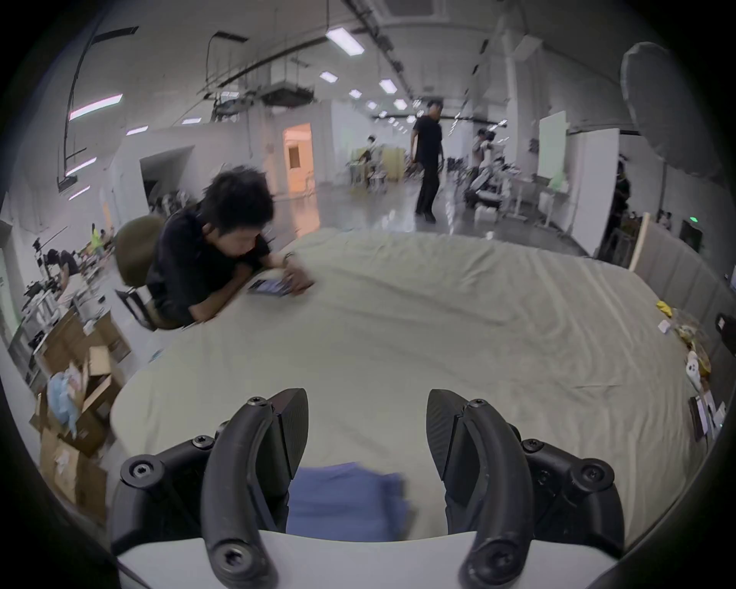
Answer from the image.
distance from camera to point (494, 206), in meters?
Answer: 3.30 m
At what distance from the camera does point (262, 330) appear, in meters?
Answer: 0.49 m
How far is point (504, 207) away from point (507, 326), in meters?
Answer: 4.31 m
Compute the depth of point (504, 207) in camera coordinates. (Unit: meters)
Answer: 3.57 m
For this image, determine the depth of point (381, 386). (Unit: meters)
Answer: 0.36 m
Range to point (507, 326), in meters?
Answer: 0.46 m
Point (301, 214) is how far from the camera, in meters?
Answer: 3.95 m
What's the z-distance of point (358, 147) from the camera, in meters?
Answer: 6.05 m
